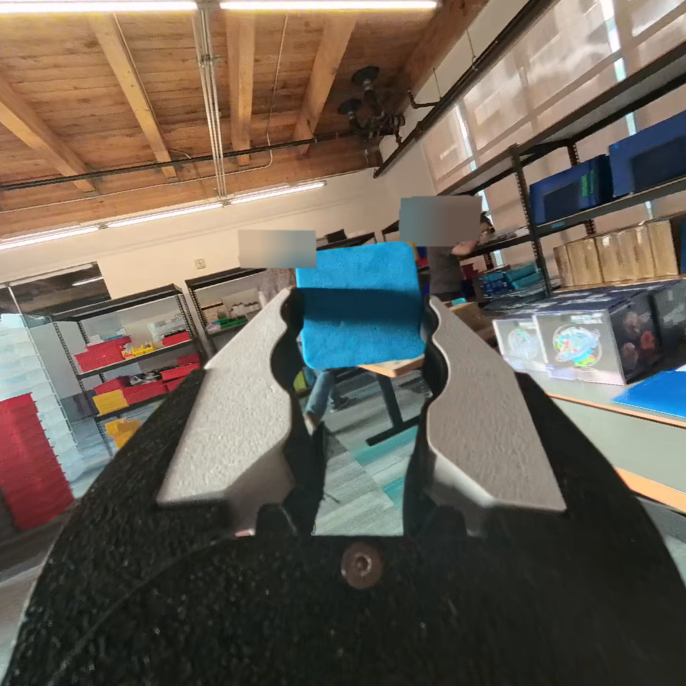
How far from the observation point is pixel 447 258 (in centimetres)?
307.7

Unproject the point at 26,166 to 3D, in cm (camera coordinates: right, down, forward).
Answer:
(-346.0, -194.4, 377.3)

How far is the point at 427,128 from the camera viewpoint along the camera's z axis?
3.899 meters

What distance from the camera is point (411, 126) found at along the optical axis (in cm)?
436.3

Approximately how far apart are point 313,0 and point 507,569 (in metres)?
2.188

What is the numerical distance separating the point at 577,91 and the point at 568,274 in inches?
56.30

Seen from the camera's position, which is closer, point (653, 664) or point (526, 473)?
point (653, 664)

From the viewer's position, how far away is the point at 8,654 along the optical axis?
172.4cm

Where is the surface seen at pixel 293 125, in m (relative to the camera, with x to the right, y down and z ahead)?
(-0.651, -2.944, 4.461)

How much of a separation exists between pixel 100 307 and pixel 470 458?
179.02 inches

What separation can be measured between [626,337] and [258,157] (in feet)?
16.761

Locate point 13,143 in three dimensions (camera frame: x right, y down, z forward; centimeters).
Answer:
(-319.1, -195.4, 334.8)

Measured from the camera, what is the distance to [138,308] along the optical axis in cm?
445.9

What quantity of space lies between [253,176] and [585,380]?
195.41 inches

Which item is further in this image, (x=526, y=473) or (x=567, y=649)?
(x=526, y=473)

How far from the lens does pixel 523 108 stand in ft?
9.464

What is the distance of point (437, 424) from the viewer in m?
0.077

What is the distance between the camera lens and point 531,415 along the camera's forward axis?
78 millimetres

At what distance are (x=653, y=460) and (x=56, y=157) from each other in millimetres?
4665

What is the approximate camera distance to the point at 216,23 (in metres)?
2.640
